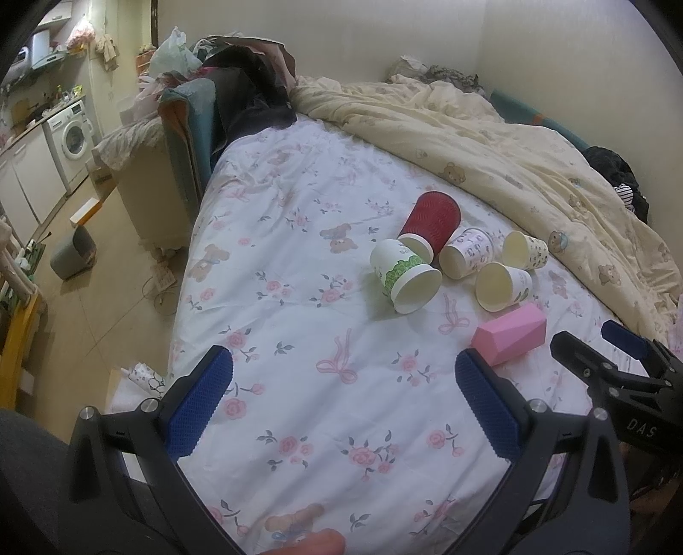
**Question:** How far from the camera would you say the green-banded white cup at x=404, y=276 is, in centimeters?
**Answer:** Around 29.5 cm.

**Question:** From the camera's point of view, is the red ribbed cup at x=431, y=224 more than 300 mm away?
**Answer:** Yep.

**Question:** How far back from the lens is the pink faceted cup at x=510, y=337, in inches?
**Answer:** That's 10.2 in.

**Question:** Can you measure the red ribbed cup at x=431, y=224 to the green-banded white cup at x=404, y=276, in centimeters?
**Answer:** Roughly 12.5 cm.

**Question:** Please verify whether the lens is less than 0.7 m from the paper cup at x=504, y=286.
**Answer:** Yep.

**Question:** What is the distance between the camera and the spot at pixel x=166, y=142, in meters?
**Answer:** Its depth is about 0.400 m.

